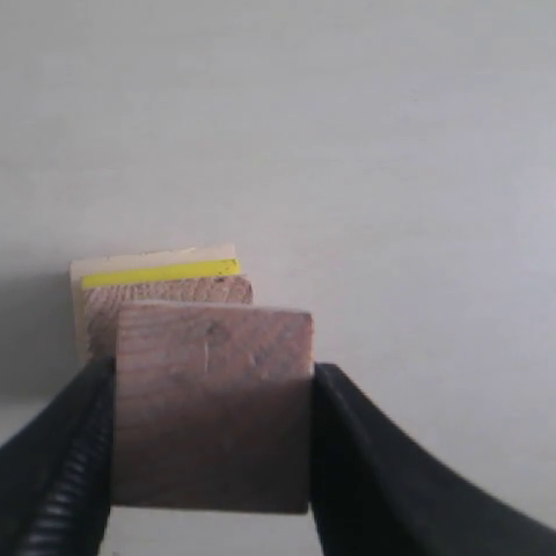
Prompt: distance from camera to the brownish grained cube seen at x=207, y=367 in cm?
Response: 10.8 centimeters

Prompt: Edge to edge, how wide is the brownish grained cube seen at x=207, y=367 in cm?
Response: 3.6 centimeters

